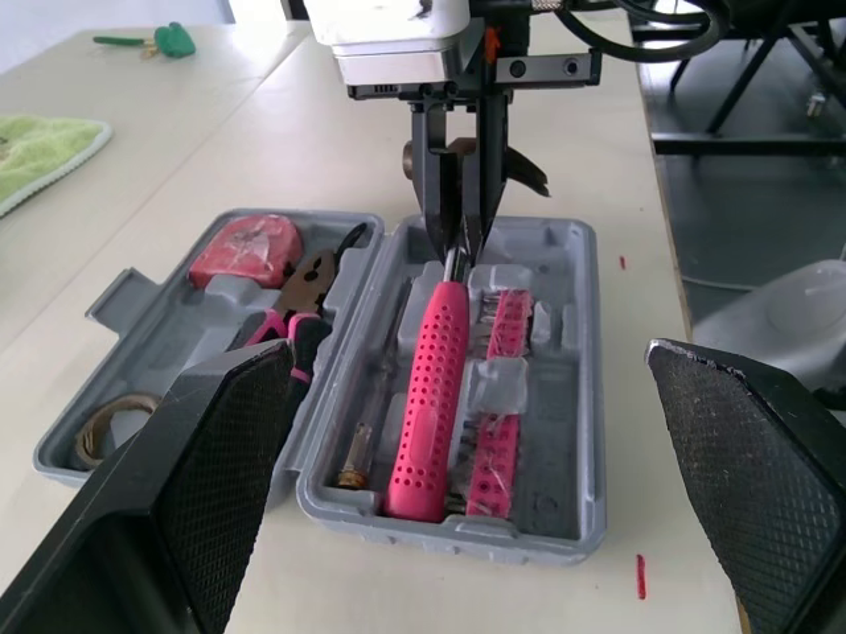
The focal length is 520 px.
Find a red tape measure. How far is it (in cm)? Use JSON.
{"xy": [250, 245], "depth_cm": 31.6}
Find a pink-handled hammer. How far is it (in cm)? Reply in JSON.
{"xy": [430, 383], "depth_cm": 21.8}
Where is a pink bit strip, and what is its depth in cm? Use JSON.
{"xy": [495, 461], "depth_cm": 20.9}
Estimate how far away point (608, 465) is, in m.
0.222
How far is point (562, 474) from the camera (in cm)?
21.3
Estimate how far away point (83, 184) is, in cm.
43.9
